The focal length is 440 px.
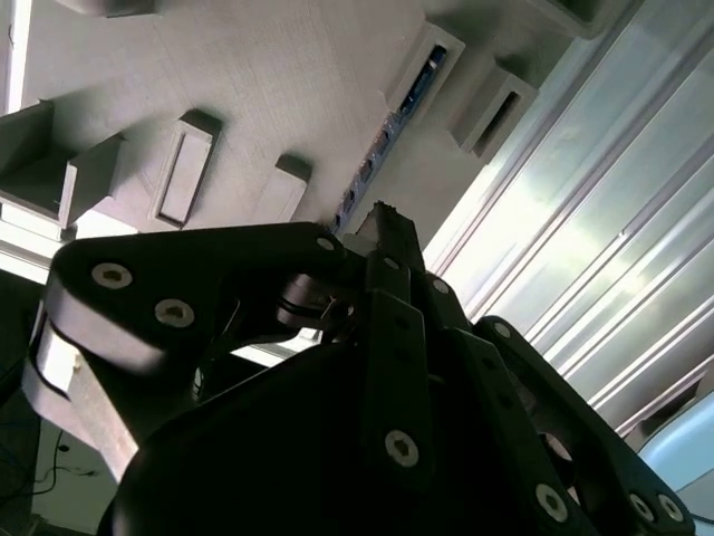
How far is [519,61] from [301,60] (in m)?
0.094

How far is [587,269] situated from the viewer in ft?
0.824

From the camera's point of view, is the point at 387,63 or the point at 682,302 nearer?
the point at 387,63

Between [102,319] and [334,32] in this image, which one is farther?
[334,32]

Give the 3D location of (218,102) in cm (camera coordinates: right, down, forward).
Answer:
(-6.3, -7.4, 20.0)

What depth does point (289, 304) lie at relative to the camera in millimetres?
112

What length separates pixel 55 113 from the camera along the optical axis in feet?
0.674

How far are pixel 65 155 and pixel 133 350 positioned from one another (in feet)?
0.635

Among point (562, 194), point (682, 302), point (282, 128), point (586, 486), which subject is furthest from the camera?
point (682, 302)

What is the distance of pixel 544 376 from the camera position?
4.36 inches

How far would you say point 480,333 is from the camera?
0.401ft

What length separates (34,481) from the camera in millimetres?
1630

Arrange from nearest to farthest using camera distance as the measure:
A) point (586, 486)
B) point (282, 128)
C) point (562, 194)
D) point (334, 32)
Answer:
1. point (586, 486)
2. point (334, 32)
3. point (282, 128)
4. point (562, 194)

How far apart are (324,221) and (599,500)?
174 millimetres

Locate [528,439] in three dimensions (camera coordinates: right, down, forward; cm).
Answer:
(3.1, 3.1, 7.9)

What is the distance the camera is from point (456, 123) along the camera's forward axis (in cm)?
20.1

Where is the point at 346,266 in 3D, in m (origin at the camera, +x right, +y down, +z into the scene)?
(-0.002, 0.001, 0.119)

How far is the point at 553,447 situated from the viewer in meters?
0.103

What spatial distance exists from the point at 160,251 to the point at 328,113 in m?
0.135

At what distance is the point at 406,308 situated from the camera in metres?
0.102

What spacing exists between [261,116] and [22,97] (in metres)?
0.111

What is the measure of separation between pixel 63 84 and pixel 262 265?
6.69 inches

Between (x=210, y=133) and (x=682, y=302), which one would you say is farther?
(x=682, y=302)
